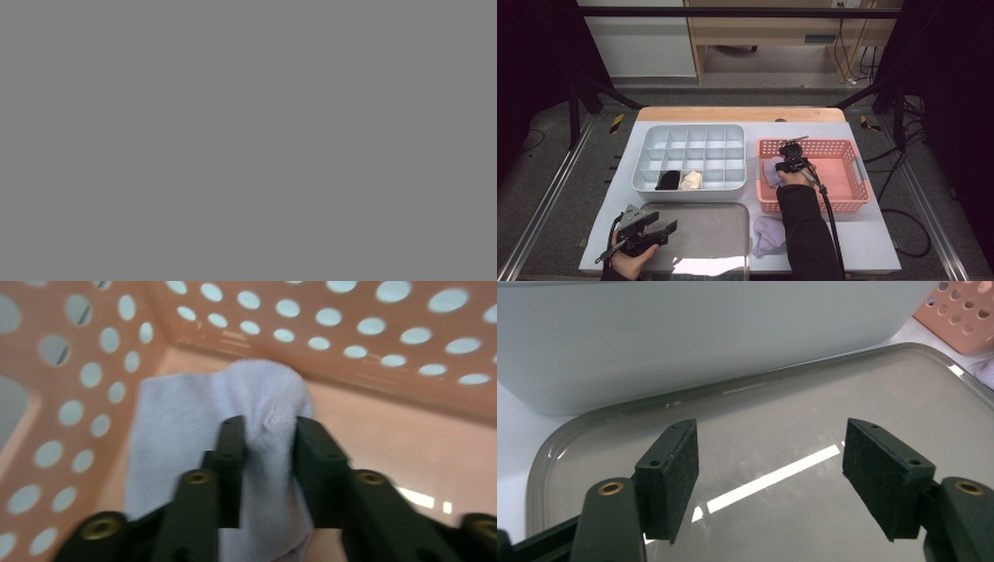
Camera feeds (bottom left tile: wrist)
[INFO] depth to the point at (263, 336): 11.0 centimeters
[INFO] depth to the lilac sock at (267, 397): 8.9 centimeters
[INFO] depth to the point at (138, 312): 10.4 centimeters
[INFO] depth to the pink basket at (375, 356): 10.0 centimeters
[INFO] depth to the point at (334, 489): 6.9 centimeters
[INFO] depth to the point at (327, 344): 10.3 centimeters
